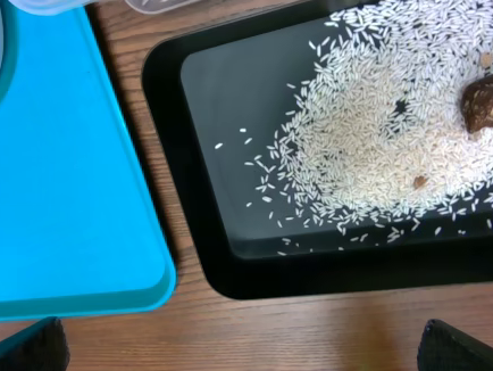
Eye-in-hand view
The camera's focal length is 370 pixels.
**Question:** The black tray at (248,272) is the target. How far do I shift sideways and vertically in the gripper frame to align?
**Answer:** 0.5 centimeters to the right and 10.7 centimeters down

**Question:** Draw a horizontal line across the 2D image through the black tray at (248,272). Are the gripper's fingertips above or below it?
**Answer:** below

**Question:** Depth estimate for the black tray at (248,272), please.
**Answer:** 30.4 centimeters

